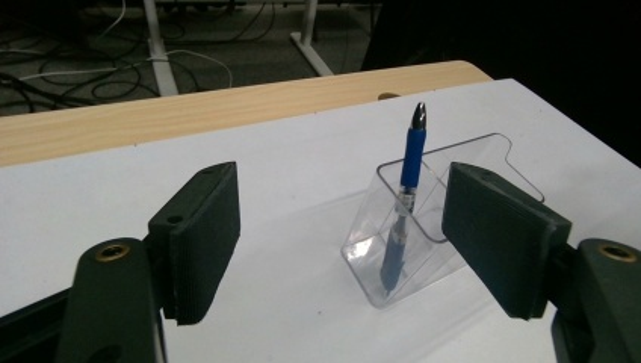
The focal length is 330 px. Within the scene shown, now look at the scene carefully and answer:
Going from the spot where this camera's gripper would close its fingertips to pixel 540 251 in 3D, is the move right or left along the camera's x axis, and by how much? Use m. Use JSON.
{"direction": "right", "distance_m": 0.039}

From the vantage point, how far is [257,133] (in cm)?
36.1

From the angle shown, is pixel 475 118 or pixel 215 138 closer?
pixel 215 138

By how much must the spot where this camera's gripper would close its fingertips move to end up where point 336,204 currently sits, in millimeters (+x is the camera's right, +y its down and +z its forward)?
(6, 15, 201)

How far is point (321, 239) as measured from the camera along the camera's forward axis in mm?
287

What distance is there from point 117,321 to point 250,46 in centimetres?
185.9

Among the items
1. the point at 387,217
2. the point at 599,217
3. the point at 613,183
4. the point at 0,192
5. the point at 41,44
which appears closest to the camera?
the point at 387,217

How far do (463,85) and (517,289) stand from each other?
0.559 metres

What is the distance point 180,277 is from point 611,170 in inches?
22.22

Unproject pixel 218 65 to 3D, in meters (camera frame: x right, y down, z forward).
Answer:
(-0.486, -0.552, 1.557)

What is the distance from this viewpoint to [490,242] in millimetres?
87

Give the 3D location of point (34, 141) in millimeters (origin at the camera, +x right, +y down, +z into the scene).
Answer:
(-285, -40, 324)

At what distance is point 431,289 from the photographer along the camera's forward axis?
274 millimetres

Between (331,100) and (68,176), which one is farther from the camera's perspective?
(331,100)

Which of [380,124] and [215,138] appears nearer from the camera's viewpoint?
[215,138]

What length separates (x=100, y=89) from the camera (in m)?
1.302

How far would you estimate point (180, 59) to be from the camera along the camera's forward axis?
1530mm

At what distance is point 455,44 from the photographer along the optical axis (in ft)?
4.304

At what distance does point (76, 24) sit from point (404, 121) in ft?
4.396

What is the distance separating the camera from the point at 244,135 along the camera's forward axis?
1.168ft

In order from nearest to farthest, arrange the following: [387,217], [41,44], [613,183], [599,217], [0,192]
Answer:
[387,217], [0,192], [599,217], [613,183], [41,44]

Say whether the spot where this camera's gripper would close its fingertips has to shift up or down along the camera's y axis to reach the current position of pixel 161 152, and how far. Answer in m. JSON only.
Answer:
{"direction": "up", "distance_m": 0.037}

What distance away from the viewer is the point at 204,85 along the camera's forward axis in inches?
56.81

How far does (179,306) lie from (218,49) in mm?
1787

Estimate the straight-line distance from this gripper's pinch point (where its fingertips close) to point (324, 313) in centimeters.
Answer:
16.1

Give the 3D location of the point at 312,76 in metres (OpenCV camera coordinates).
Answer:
(-0.042, -0.526, 1.639)

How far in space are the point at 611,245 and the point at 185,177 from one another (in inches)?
11.91
